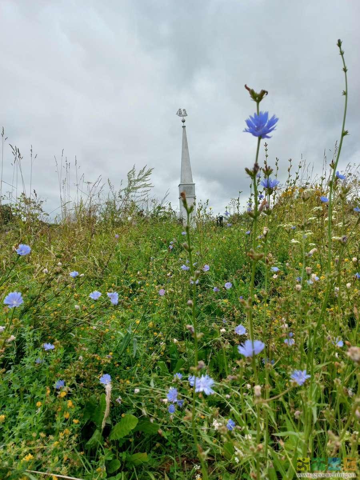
Input: How long is the blue chicory flower at pixel x=261, y=125, measured along its longest visible side in cm?
Output: 3.7 cm.
Input: In this picture, how far from the camera is the blue chicory flower at pixel x=261, y=125 in cm?
Output: 32.9 cm.
